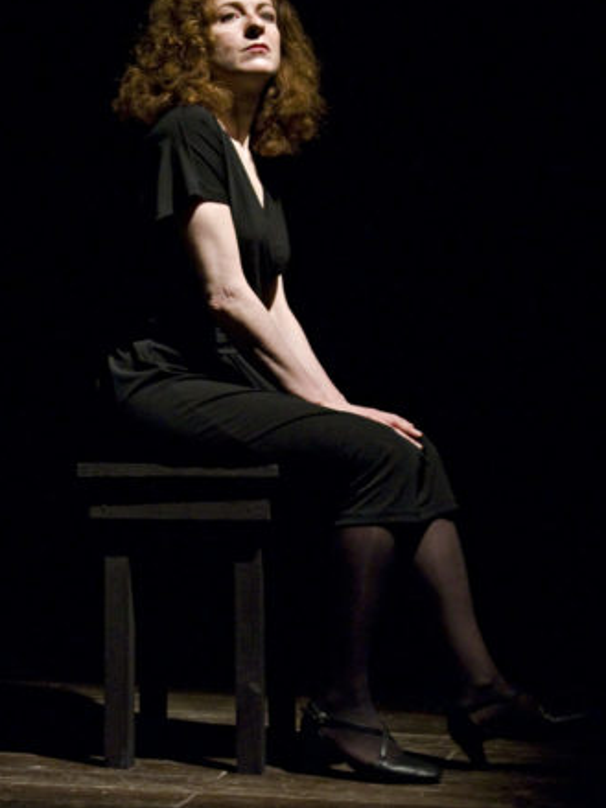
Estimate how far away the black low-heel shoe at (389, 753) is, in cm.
326.5
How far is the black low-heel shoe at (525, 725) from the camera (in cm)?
333.5
